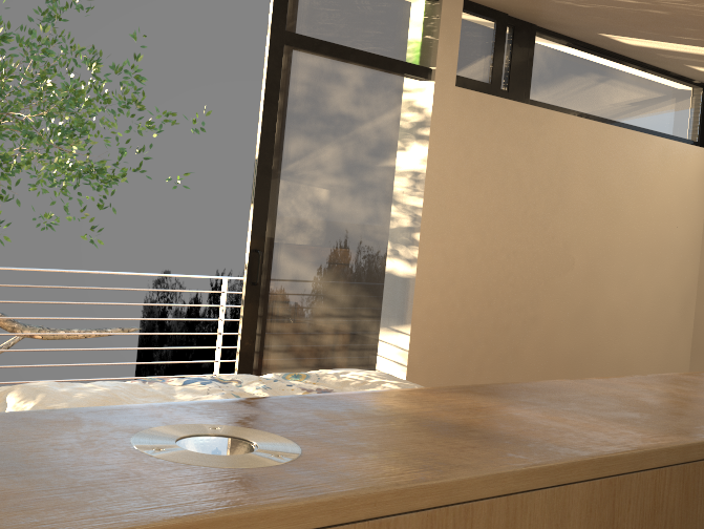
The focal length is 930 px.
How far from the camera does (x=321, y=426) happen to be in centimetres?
88

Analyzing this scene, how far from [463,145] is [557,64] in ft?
3.60

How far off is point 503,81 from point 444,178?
0.80 meters

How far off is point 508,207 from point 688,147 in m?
2.04

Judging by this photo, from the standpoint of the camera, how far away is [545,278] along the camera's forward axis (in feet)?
19.0

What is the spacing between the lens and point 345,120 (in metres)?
4.67

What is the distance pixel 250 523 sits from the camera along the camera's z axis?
613 mm

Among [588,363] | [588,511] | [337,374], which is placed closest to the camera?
[588,511]

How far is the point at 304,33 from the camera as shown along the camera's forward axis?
445 centimetres

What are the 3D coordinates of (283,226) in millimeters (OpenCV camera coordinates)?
(-330, -186, 4476)

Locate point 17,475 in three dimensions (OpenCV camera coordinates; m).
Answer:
(-0.23, 0.14, 0.63)

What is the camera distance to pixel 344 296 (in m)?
4.77

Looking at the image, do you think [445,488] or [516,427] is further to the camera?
[516,427]

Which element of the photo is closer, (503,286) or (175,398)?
(175,398)

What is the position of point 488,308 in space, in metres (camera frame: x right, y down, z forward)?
(0.80, 0.25, 5.47)

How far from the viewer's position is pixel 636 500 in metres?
0.92

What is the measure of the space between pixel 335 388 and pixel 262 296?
48.4 inches

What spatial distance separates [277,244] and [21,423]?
370cm

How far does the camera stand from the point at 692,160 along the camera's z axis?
6.80 meters

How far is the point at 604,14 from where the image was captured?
4.69m

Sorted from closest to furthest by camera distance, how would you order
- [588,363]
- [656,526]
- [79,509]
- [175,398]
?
[79,509] < [656,526] < [175,398] < [588,363]

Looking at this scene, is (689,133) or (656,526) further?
(689,133)

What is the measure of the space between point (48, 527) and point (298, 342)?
4.07 m
